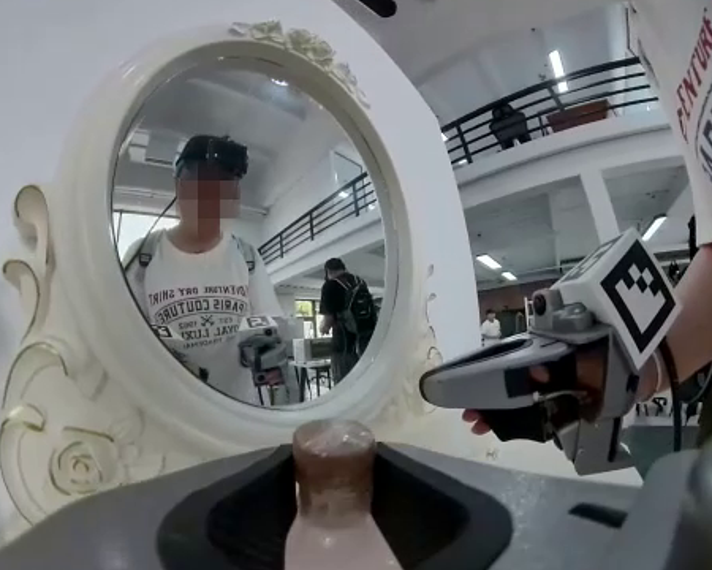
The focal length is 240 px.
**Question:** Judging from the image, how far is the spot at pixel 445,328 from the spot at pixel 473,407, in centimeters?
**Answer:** Just about 45.3 centimeters.

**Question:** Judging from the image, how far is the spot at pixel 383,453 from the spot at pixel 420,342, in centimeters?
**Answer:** Just about 40.2 centimeters.

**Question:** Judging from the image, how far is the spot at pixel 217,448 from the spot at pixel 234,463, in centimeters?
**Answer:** Just about 15.4 centimeters.

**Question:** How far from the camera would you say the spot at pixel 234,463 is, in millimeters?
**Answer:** 62 millimeters, roughly.

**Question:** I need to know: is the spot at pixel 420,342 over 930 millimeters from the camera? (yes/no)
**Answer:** no

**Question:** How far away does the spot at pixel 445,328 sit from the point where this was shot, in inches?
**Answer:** It's roughly 22.7 inches from the lens.

